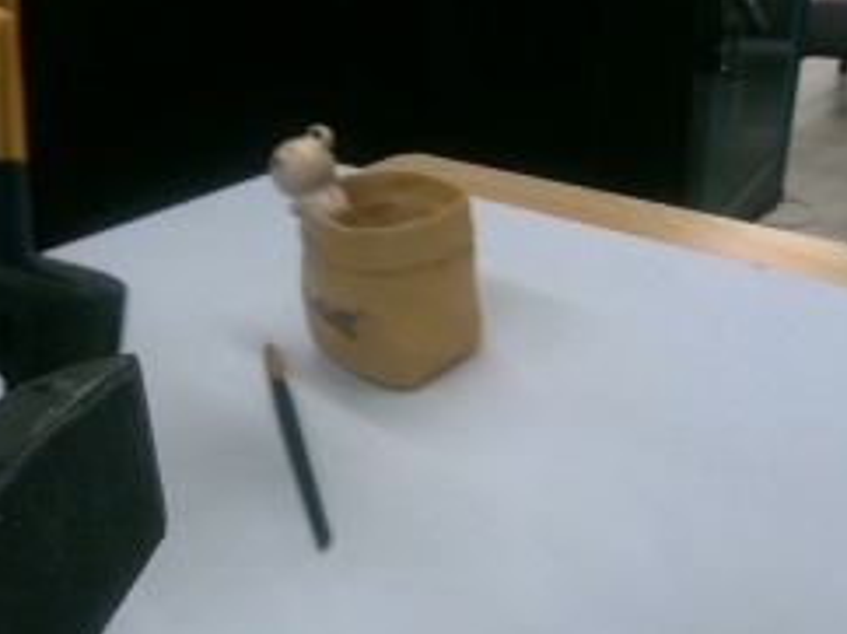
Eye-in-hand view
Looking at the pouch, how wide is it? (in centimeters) roughly 7.5 centimeters
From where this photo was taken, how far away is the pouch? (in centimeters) roughly 31.0 centimeters
